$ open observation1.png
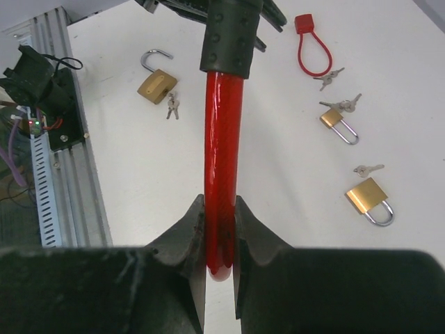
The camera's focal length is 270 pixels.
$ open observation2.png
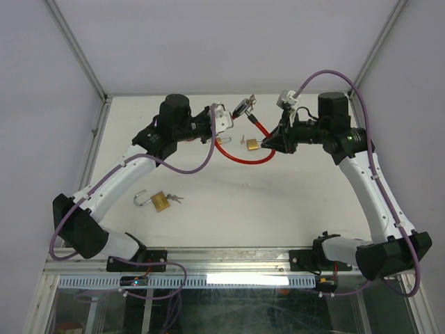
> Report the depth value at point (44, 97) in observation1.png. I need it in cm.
About 50.0 centimetres
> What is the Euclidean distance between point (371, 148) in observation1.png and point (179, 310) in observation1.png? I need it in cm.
About 46.9 centimetres
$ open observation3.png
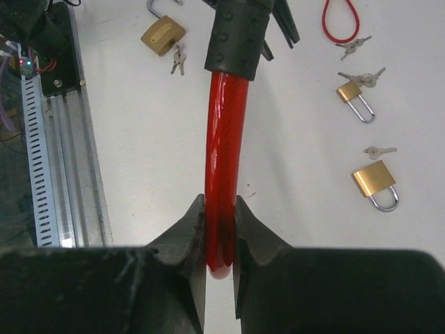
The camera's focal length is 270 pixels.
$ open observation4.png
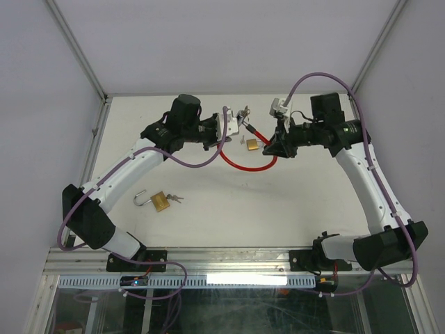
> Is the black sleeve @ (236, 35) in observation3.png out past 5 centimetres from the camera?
Yes
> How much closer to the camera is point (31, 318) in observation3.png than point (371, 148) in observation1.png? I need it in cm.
41.8 centimetres
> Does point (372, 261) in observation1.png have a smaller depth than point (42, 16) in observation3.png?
Yes
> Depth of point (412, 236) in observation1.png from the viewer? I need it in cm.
About 39.5 centimetres
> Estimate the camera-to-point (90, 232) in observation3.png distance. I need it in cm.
About 43.6 centimetres
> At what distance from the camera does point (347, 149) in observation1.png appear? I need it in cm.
About 45.3 centimetres
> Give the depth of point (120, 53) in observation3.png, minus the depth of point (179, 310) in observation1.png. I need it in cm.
44.1 centimetres
